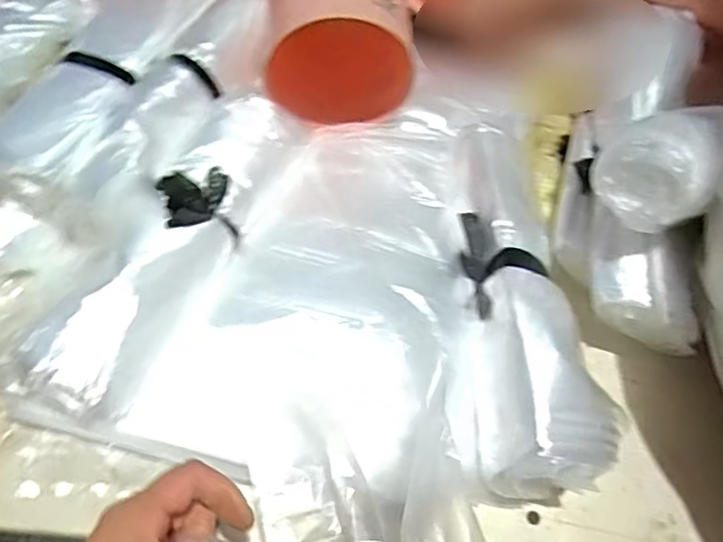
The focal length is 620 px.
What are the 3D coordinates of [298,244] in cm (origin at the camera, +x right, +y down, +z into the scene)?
(-5.3, -2.3, 52.0)

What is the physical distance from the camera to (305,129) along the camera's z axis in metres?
0.581

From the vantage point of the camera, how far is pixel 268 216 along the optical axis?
0.530 m

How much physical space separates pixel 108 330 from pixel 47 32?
33.9cm

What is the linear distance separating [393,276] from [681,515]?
277 mm

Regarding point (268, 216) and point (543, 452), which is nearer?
point (543, 452)

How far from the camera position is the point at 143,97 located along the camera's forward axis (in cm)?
52.7

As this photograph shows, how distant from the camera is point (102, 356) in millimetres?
422

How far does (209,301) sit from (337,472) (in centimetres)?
17.0

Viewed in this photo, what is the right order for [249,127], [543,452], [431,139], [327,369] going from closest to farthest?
1. [543,452]
2. [327,369]
3. [249,127]
4. [431,139]

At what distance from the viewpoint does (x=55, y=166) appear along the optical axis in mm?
477

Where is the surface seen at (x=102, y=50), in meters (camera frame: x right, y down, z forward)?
(-0.241, -0.205, 0.565)

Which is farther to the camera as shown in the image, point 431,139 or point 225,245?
point 431,139

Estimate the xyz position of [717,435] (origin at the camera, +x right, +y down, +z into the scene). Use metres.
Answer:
(0.276, 0.128, 0.502)

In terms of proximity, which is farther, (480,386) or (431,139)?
(431,139)

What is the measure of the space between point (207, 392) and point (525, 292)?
0.243m

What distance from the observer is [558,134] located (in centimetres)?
63.8

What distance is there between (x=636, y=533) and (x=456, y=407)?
151mm

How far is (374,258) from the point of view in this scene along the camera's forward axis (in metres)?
0.518

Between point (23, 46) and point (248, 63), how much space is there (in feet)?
0.700

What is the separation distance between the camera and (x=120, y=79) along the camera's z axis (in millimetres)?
543

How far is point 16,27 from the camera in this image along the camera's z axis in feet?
1.904

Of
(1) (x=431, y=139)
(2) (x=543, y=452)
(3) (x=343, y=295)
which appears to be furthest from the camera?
(1) (x=431, y=139)
